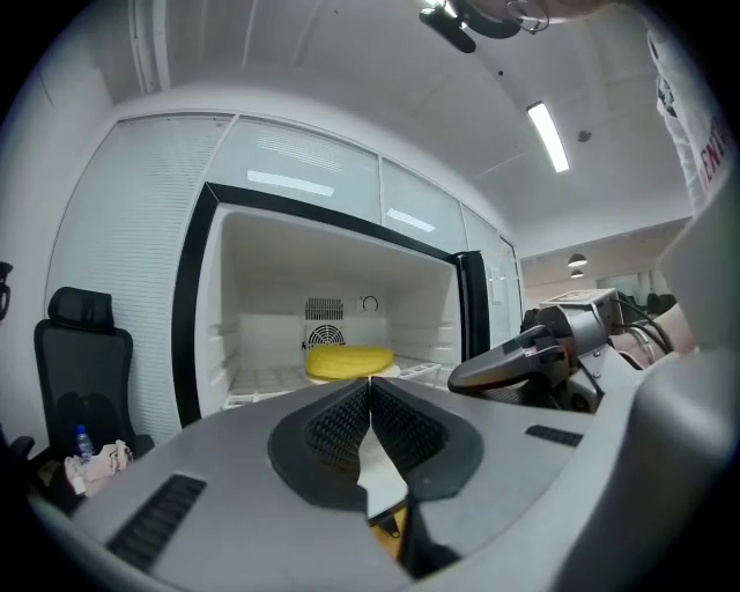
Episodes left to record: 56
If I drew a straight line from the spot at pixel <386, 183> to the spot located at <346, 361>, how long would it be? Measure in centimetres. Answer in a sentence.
The straight-line distance between the spot at pixel <386, 183> and the spot located at <346, 361> is 129.2 centimeters.

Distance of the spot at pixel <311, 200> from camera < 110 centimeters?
Yes

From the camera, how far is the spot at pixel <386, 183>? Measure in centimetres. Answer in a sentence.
By my estimate, the spot at pixel <386, 183> is 114.2 centimeters from the camera.

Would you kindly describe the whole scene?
A wide-angle view from a gripper looks into an open, white-lined compartment with a vent at the back and a yellow item inside. Around it are an office chair, glazed partition panels and a lit ceiling, with another robotic gripper on the right.

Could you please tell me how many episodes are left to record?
There are 56 episodes left to record.

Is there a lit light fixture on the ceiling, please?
Yes, there is a lit rectangular light on the ceiling.

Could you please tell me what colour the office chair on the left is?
The office chair on the left is black.

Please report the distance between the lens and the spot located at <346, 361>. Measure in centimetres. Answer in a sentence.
Measured from the camera, the spot located at <346, 361> is 23.1 centimeters away.

